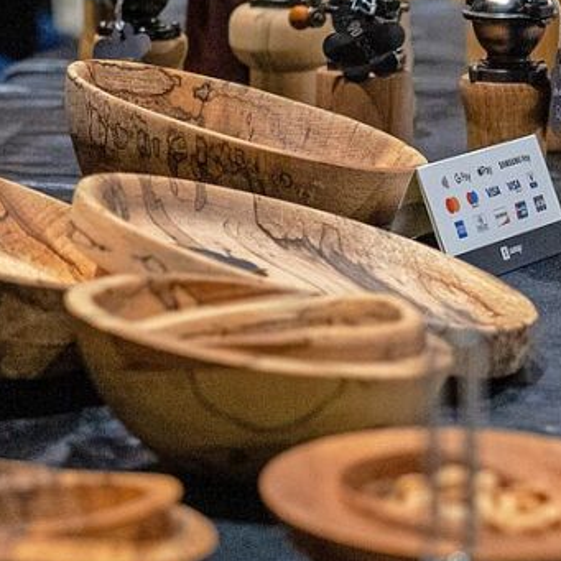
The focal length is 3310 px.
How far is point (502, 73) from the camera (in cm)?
231.8
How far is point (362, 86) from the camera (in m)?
2.252
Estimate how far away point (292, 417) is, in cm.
159.7
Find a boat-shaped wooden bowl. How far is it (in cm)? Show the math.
Pixel: (290, 252)
Edge pixels: (74, 199), (535, 316)
Apparent size = sqrt((535 - 74)^2 + (316 - 199)^2) = 476 px
True size: about 27.8 cm
Distance = focal length * true size / apparent size = 3310 * 27.8 / 476 = 193.3 cm
